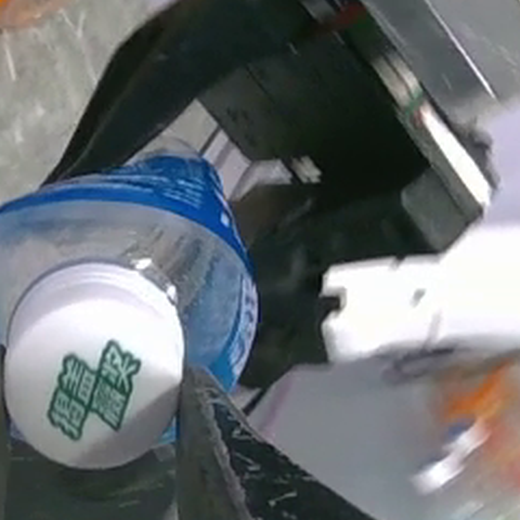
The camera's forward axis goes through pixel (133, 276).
If the camera's axes are x forward, y right, z up, what are the coordinates of the label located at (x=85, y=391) relative to the camera, in millimeters?
(134, -8, -18)
